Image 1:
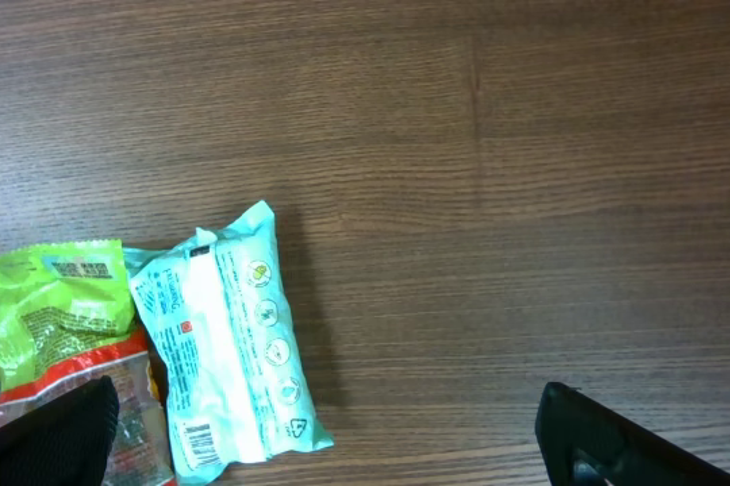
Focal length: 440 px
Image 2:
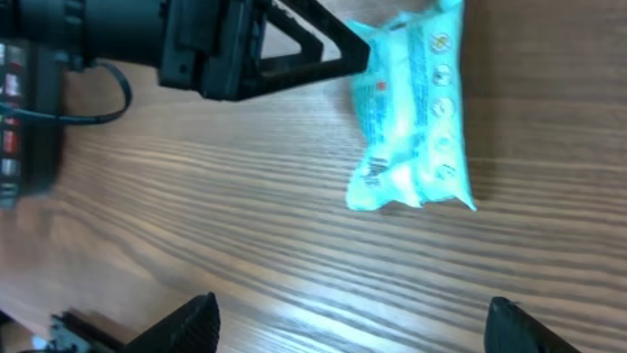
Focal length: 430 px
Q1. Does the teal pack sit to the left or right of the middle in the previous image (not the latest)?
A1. Left.

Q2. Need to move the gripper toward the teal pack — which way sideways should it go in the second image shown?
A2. Right.

